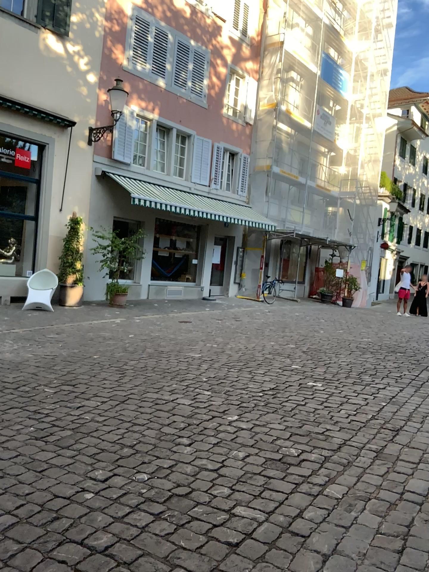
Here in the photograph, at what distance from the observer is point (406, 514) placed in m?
2.32

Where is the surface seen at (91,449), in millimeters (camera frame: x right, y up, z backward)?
(-759, -1054, -2980)

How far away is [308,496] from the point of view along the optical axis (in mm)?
2455

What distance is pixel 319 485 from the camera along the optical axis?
8.45 ft

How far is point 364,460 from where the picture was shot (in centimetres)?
291

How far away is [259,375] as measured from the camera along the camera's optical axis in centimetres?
486

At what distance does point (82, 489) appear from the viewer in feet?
8.13

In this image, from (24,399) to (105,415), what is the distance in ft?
2.74

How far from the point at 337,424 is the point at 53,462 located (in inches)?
78.0

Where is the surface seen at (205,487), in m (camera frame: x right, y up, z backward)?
(-0.04, -1.10, -2.54)

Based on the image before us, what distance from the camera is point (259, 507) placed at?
234cm

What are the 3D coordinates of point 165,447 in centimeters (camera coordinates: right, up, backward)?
(-31, -106, -305)

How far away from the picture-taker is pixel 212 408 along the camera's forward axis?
3811mm

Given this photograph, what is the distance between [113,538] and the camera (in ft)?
6.77
